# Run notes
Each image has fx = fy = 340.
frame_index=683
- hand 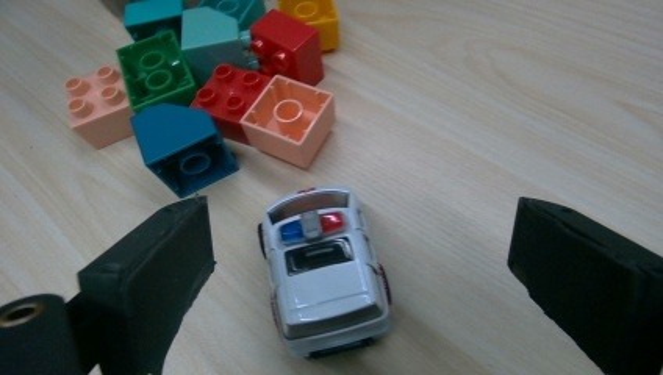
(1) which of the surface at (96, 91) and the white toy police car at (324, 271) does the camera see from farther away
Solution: the surface at (96, 91)
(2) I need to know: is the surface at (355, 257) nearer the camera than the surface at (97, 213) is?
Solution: yes
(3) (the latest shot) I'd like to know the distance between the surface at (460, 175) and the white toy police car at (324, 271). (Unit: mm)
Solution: 90 mm
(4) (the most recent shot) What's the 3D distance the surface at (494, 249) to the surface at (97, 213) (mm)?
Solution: 183 mm
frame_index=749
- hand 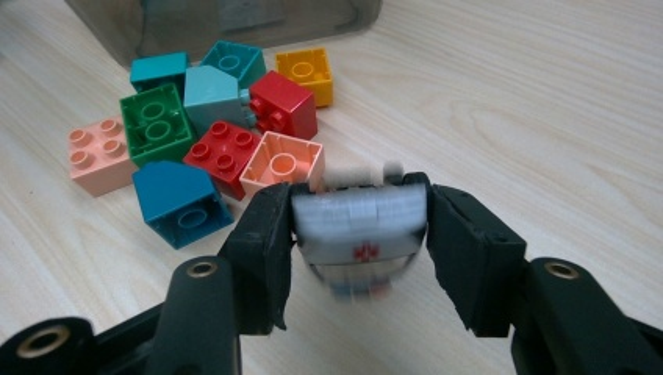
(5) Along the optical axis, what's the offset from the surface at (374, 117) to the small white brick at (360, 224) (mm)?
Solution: -121 mm
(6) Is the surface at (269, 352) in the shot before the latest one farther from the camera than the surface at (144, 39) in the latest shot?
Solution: no
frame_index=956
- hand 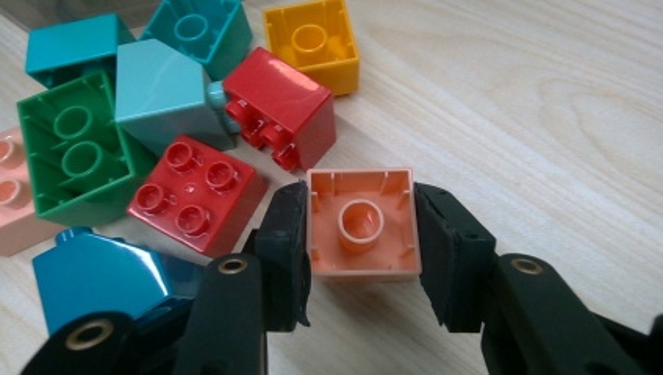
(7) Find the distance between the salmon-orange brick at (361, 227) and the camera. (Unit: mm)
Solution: 95 mm
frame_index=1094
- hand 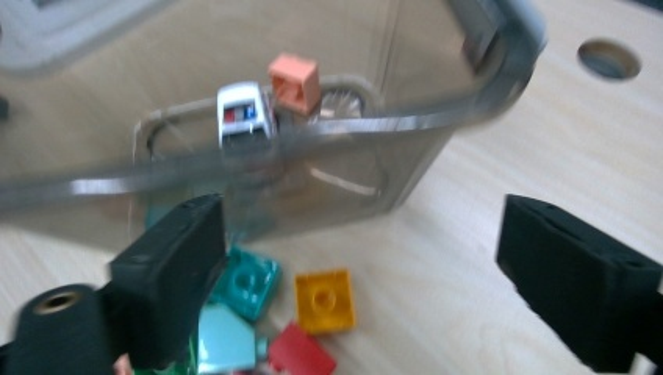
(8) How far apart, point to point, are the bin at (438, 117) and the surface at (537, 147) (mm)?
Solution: 189 mm
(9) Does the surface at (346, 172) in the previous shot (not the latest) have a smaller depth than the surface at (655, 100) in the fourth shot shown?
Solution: yes
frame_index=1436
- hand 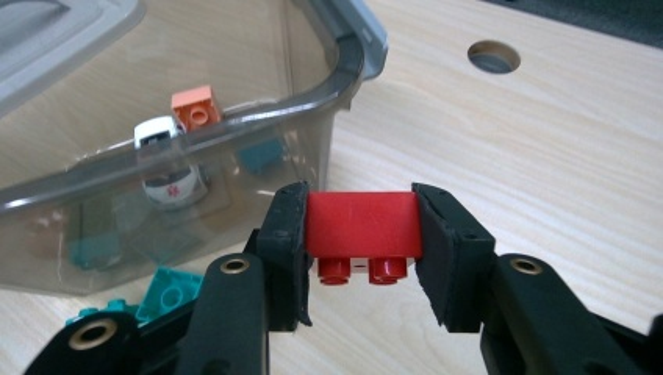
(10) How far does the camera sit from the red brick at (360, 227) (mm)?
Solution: 94 mm
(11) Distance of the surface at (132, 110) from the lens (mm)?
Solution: 310 mm
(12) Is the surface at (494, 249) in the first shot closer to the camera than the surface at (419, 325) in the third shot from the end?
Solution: no
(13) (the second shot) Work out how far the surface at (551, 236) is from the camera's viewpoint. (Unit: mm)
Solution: 166 mm
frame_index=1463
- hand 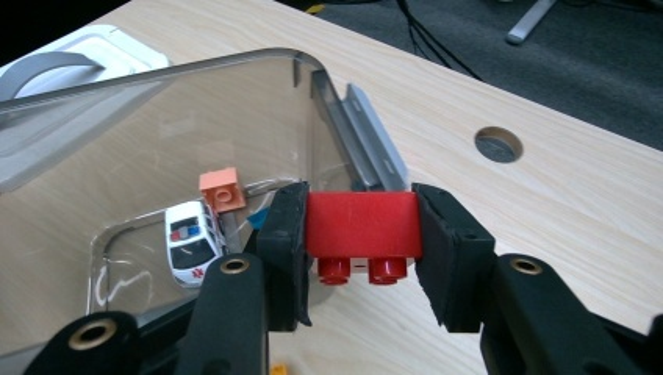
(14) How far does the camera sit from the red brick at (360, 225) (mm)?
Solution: 93 mm
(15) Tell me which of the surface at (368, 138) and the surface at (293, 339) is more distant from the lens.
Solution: the surface at (293, 339)
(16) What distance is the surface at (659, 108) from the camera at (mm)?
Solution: 1245 mm
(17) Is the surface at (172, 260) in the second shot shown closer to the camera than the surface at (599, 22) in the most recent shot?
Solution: yes
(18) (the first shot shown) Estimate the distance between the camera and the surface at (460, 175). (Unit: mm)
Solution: 159 mm
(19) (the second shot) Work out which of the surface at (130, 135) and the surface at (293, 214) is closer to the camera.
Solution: the surface at (293, 214)
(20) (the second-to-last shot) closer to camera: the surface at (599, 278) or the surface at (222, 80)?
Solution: the surface at (599, 278)
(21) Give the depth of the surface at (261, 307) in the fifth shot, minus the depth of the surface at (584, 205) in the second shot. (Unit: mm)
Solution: -117 mm
